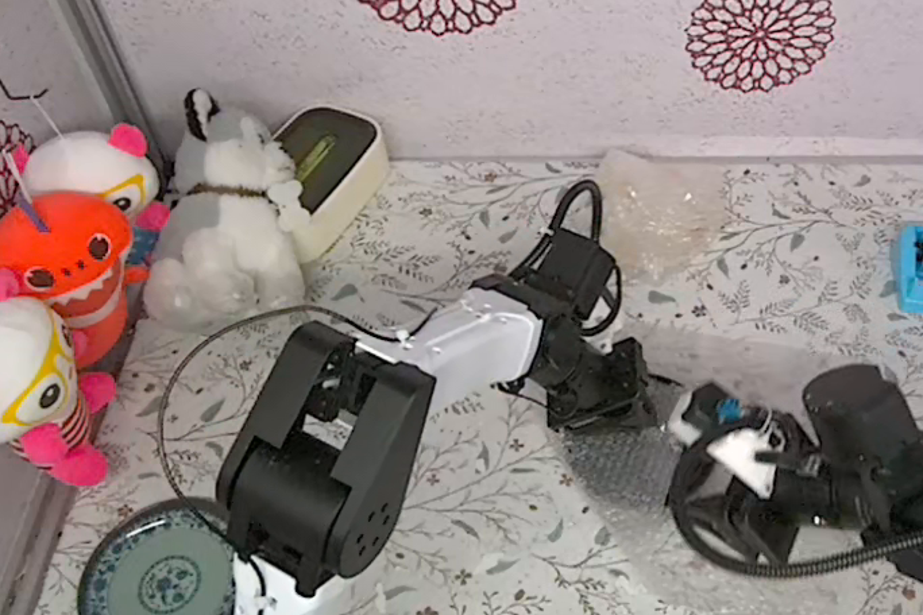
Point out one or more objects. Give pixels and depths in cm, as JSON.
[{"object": "white plush with yellow glasses", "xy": [12, 376], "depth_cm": 81.9}, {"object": "orange red plush toy", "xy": [64, 252], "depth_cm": 90.7}, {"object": "white pink plush toy top", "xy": [116, 163], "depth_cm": 96.0}, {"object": "grey white husky plush", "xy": [230, 252], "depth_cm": 100.3}]
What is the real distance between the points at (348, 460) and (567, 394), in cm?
33.9
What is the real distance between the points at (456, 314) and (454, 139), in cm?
59.1
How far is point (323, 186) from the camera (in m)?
1.125
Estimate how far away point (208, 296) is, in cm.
97.8
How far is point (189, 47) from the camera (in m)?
1.144
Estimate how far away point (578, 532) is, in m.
0.936
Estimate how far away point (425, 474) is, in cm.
97.4
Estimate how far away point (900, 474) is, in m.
0.674
